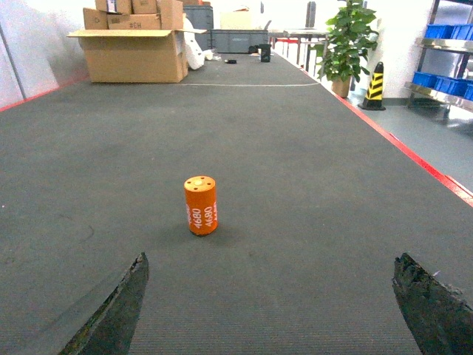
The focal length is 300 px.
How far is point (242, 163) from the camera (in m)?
0.671
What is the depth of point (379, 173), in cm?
62.5
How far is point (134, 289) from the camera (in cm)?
8.3
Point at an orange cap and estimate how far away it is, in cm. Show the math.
Pixel: (199, 188)
Opposite edges: (199, 176), (204, 234)
Size in the image = sqrt((204 - 199)^2 + (234 - 176)^2) = 58 px
Real size: about 8.6 cm
Distance = focal length * real size / size in the image = 300 * 8.6 / 58 = 44.5 cm
